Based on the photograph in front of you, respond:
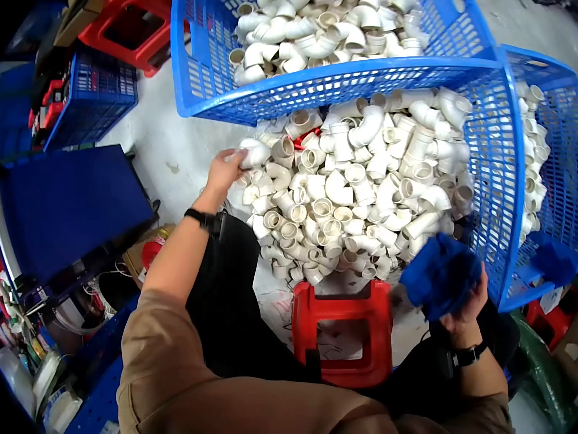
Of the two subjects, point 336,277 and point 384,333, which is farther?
point 336,277

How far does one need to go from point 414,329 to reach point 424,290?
887mm

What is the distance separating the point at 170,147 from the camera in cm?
84.3

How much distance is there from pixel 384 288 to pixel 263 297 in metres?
0.53

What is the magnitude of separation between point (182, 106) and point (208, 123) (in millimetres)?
485

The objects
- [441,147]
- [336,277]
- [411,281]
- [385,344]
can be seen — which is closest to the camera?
[411,281]

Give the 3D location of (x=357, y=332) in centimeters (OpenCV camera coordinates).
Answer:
(33.8, 58.5, 97.9)

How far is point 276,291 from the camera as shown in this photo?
944 millimetres

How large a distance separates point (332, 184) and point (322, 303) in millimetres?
438

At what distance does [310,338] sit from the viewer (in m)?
0.63

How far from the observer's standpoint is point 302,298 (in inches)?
33.89

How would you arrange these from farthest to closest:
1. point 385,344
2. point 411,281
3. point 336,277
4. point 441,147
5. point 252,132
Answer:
point 336,277 → point 252,132 → point 385,344 → point 441,147 → point 411,281

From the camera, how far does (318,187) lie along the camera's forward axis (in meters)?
0.64

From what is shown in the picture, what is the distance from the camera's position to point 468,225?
610 mm

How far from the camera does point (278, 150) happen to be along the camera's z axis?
0.68 meters

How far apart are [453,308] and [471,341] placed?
0.286 ft

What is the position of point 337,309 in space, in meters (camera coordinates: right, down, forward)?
(0.169, 0.332, 0.739)

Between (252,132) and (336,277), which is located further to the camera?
(336,277)

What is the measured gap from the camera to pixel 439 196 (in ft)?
1.70

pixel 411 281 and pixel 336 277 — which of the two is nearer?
pixel 411 281

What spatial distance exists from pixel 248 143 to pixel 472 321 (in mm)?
620

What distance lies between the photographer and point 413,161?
517 millimetres

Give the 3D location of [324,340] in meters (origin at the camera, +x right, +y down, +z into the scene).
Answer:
(0.168, 0.621, 0.988)
